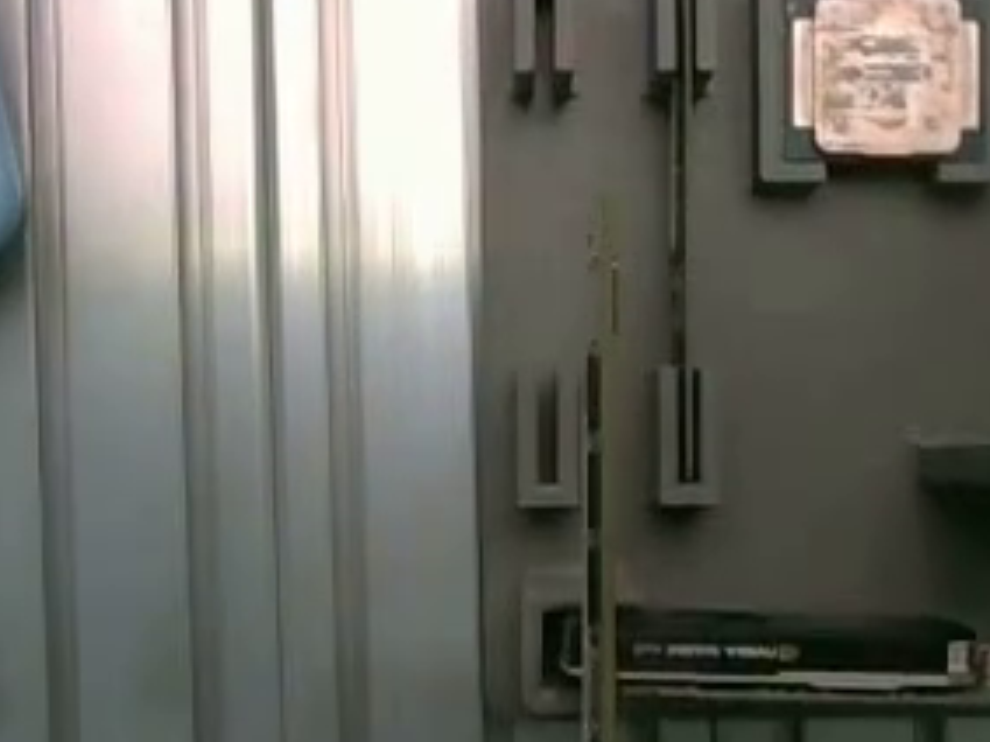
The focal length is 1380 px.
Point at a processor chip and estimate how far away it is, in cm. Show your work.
Pixel: (897, 50)
Edge pixels: (809, 73), (977, 73)
Span in the image = 977 - 809 = 168 px
True span ≈ 4.4 cm
Distance = focal length * true span / span in the image = 1380 * 4.4 / 168 = 36.1 cm
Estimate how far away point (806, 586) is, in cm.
37.1
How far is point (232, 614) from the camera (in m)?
0.376
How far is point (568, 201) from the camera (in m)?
0.371
